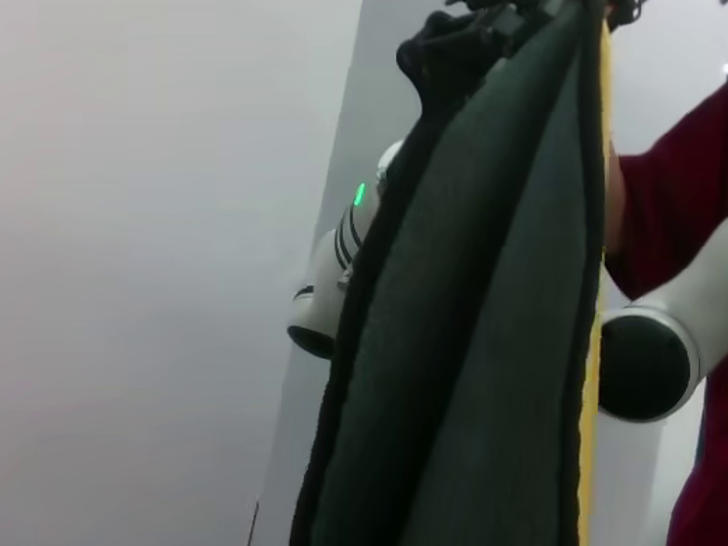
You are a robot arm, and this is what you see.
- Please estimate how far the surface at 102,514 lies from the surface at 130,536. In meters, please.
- That's roughly 0.030 meters.
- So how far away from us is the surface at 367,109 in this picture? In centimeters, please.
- That's 80.9 centimeters.
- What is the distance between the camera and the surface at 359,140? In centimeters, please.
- The depth is 80.6 centimeters.
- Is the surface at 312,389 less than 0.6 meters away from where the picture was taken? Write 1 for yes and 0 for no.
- 0
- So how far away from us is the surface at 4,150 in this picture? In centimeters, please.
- It's about 71.1 centimeters away.
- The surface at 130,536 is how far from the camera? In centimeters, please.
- About 72.8 centimeters from the camera.
